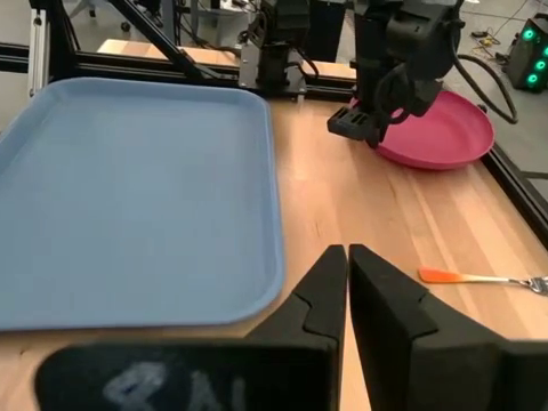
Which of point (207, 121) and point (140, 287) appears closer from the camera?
point (140, 287)

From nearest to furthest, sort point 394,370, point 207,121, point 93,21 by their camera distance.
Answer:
point 394,370 → point 207,121 → point 93,21

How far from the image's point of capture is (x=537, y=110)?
2720mm

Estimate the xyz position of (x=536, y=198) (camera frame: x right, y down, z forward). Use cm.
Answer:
(39.4, -1.1, 52.2)

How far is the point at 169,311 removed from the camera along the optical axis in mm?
359

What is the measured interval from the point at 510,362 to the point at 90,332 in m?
0.366

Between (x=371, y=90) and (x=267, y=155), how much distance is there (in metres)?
0.167

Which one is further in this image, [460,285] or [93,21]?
[93,21]

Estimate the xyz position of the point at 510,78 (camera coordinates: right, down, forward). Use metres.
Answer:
(1.942, -1.045, 2.856)

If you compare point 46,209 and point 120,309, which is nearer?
point 120,309

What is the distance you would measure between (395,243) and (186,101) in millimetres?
428

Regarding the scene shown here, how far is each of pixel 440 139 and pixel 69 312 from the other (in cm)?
60.3

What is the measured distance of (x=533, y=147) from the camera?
2302 millimetres

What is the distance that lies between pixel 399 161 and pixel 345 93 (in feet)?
0.700

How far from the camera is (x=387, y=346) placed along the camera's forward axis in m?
0.070

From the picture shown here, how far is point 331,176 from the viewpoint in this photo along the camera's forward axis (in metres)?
0.540

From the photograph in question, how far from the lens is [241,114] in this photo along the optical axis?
0.639 m

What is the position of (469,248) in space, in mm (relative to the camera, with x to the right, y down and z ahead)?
(255, 56, 461)

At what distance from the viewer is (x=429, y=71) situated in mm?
417

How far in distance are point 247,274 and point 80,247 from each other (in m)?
0.177

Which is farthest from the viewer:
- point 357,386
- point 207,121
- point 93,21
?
point 93,21

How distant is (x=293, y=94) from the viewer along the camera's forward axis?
692 millimetres

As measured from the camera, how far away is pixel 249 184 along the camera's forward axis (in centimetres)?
50.7
